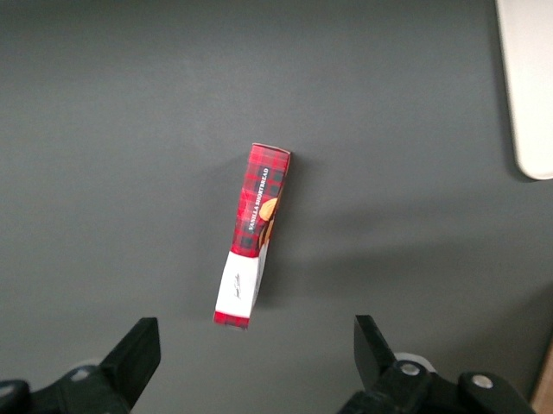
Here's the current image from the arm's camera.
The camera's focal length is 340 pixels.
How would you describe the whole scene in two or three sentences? A narrow box with a red plaid pattern and a white section lies near the middle of a plain grey surface. Part of a pale object with a rounded corner shows at the upper right, and a bit of something brown shows at the lower right edge. Two black gripper fingers reach in from the bottom, and soft shadows fall across the surface.
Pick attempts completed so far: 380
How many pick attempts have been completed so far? So far, 380 pick attempts have been completed.
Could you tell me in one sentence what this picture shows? A slim red plaid and white box lies on a plain grey surface, with black gripper fingers at the bottom of the view.
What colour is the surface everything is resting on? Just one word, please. Grey
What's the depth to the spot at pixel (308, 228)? 0.462 m.
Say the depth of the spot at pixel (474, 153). 0.439 m.
